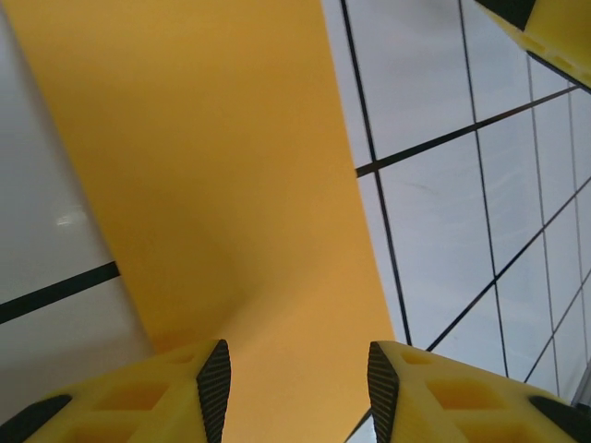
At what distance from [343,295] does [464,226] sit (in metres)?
0.106

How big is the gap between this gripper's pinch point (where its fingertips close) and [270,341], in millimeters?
31

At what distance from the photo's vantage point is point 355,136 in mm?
147

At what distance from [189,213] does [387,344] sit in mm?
63

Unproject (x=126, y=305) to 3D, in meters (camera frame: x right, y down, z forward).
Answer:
(-0.043, 0.021, 0.093)

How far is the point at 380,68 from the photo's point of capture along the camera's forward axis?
0.157 metres

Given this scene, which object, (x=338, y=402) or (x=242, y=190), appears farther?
(x=338, y=402)

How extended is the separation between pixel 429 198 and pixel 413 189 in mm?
16

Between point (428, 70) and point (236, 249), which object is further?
point (428, 70)

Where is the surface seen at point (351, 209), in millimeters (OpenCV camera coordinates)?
(23, -5, 147)

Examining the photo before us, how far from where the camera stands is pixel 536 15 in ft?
0.378

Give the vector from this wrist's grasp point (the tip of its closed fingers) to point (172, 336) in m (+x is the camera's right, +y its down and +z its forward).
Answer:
(-0.035, -0.003, 0.007)

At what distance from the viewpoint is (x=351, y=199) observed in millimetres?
147

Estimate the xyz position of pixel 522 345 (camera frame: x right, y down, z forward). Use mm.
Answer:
(173, 92, 273)

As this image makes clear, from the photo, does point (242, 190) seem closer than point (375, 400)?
No

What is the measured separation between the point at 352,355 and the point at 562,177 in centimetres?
30.0

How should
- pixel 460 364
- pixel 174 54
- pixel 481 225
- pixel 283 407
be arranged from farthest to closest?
1. pixel 481 225
2. pixel 283 407
3. pixel 174 54
4. pixel 460 364

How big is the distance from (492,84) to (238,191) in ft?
0.657

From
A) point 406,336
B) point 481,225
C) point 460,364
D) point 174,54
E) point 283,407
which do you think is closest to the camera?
point 460,364

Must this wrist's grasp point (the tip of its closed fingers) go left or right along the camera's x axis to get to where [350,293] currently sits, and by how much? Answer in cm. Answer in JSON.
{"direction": "right", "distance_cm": 2.1}

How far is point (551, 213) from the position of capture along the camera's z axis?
1.021 ft

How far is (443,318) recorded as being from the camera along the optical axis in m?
0.196

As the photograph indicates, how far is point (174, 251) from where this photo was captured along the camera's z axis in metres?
0.101

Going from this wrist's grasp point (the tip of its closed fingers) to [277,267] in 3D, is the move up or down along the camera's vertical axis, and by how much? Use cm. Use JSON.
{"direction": "up", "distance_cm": 1.9}

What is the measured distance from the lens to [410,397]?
63mm

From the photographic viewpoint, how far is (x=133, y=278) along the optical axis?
0.094 meters

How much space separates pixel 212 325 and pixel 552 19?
0.465 ft
